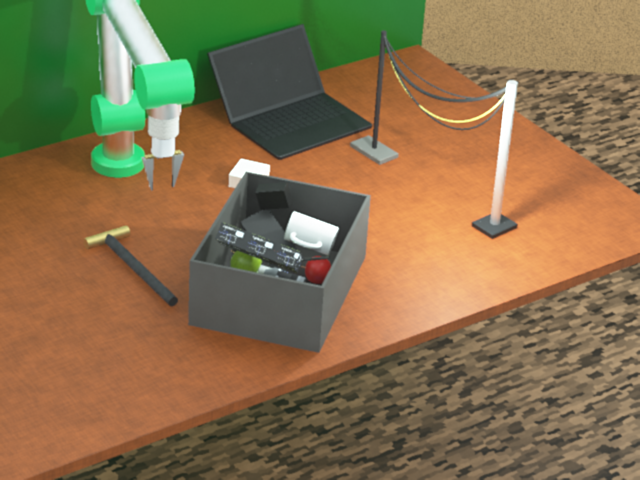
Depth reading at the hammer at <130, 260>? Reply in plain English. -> Approximately 433 cm.
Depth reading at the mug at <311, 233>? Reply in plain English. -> Approximately 425 cm.
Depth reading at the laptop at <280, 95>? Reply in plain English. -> Approximately 499 cm.
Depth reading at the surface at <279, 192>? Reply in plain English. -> Approximately 432 cm.
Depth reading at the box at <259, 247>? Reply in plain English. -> Approximately 409 cm.
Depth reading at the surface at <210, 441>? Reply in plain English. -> Approximately 529 cm.
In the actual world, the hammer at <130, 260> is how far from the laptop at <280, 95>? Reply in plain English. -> Straight line: 86 cm.
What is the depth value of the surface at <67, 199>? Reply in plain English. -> Roughly 457 cm from the viewpoint.
